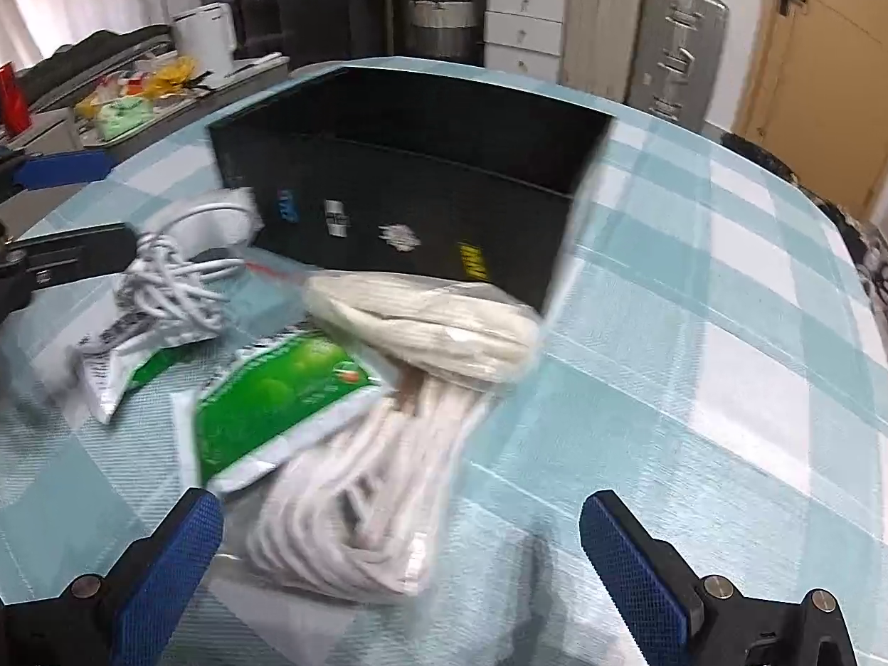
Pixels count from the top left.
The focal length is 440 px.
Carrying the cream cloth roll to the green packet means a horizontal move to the left in the frame.
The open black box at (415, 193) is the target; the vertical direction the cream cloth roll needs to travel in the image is up.
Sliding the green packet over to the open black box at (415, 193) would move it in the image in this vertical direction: up.
